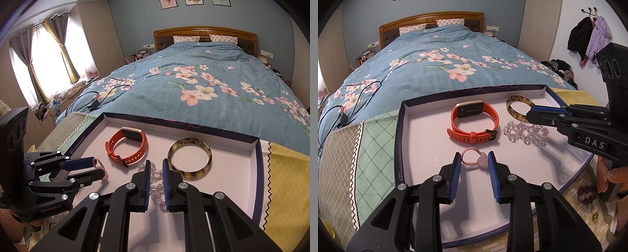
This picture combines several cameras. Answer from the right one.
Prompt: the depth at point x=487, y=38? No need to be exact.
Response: Roughly 1.18 m.

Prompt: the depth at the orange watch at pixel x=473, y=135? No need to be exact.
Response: Roughly 0.14 m.

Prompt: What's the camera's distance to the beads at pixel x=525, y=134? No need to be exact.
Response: Roughly 0.17 m.

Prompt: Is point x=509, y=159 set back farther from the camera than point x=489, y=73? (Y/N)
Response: N.

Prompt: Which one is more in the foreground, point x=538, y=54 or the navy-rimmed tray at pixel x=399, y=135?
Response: The navy-rimmed tray at pixel x=399, y=135.

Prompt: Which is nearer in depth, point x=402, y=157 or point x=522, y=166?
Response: Point x=402, y=157.

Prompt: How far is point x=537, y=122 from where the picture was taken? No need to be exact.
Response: Roughly 0.13 m.

